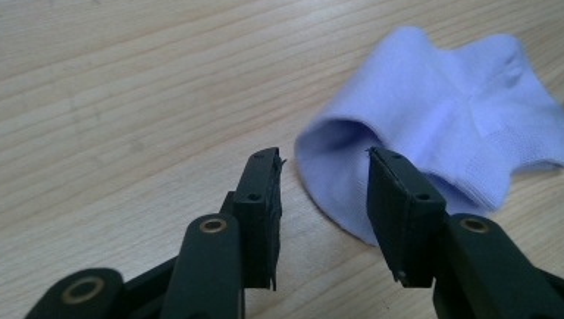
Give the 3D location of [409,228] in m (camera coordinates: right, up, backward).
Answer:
(0.029, -0.016, -0.071)

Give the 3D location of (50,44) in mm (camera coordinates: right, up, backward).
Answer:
(-113, 56, -158)

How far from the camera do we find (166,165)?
5.26 inches

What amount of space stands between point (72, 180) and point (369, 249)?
4.75 inches

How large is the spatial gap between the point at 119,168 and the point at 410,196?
4.48 inches

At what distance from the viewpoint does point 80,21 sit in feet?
0.542

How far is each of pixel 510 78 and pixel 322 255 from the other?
0.125m

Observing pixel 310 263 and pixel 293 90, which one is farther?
pixel 293 90

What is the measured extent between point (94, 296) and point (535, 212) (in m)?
0.156

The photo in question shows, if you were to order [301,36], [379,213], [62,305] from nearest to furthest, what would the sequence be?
[62,305] → [379,213] → [301,36]

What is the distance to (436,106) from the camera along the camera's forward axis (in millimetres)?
138

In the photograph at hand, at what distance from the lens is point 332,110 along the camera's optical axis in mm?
119

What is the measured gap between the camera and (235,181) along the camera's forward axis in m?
0.132

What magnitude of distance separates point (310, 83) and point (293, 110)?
18mm

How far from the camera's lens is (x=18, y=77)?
150 mm

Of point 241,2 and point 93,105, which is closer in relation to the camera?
point 93,105

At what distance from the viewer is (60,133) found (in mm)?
138

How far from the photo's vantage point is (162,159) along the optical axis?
13.5cm

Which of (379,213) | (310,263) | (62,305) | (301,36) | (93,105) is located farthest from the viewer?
(301,36)

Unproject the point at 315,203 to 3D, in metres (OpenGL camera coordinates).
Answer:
(0.013, -0.018, -0.129)

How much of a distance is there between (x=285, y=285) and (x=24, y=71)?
0.503ft

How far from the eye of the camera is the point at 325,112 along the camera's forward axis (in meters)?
0.120

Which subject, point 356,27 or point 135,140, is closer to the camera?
point 135,140
